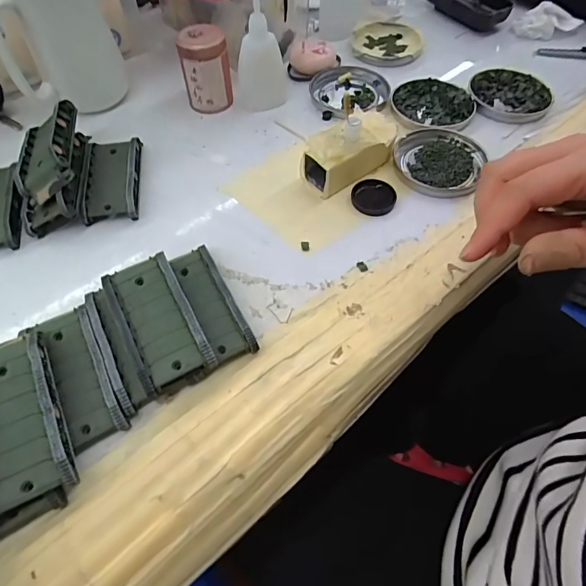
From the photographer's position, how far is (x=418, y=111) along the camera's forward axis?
0.408 meters

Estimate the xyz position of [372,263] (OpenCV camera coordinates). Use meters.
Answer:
(0.059, -0.022, 0.311)

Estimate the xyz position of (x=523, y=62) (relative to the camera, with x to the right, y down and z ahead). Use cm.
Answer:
(26.6, -26.6, 48.1)

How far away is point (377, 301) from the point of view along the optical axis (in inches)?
11.53

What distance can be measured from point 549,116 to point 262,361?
14.38 inches

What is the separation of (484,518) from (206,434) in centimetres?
24.9

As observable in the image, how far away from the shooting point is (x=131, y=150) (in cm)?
35.6

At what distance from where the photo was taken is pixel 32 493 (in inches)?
8.33

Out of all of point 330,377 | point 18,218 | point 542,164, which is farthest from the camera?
point 18,218

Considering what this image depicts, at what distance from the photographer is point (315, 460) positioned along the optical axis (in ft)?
0.825

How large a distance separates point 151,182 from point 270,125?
0.128m

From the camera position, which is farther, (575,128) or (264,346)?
(575,128)

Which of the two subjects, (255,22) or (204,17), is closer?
(255,22)

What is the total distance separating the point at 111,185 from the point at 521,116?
380mm

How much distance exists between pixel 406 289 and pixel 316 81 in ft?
0.857

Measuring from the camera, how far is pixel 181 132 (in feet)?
1.309

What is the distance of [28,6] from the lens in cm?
33.2

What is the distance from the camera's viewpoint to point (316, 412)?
0.250 m

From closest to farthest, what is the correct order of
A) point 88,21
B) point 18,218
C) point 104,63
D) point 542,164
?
point 542,164, point 18,218, point 88,21, point 104,63

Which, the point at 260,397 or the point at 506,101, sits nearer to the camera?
the point at 260,397

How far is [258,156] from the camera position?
0.381 m

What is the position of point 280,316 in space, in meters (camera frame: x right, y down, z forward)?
(-0.009, 0.016, 0.287)

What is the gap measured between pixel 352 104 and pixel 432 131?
8.7cm
